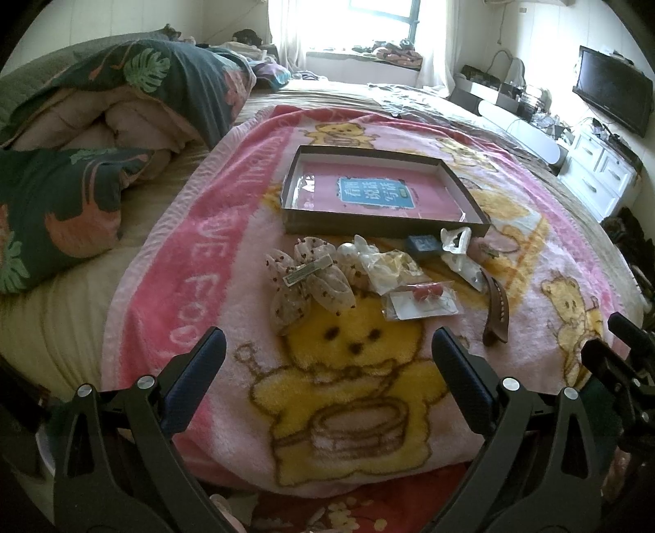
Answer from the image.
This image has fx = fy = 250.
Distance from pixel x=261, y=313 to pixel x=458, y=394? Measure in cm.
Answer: 19.5
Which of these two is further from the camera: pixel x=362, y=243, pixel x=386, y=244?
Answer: pixel x=386, y=244
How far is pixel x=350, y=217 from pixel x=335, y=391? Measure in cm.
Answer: 20.0
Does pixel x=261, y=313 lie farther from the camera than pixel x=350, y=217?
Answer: No
